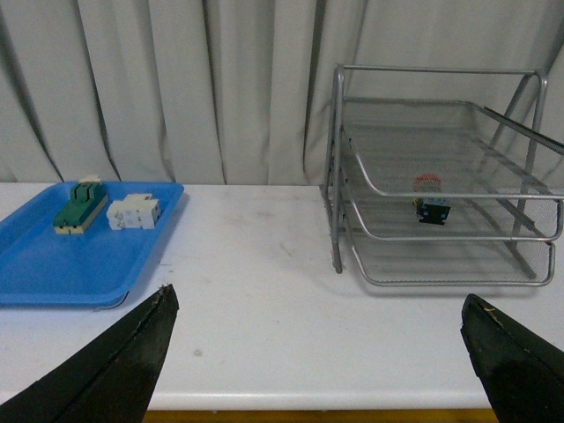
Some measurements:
**Please tell me whether pixel x=392, y=285 or pixel x=402, y=95 is farther from the camera.**
pixel x=402, y=95

**What is the depth value of pixel x=390, y=27, in inches? Just the number.**
22.4

**quick check: pixel x=306, y=350 or pixel x=218, y=118 closer to cam?**
pixel x=306, y=350

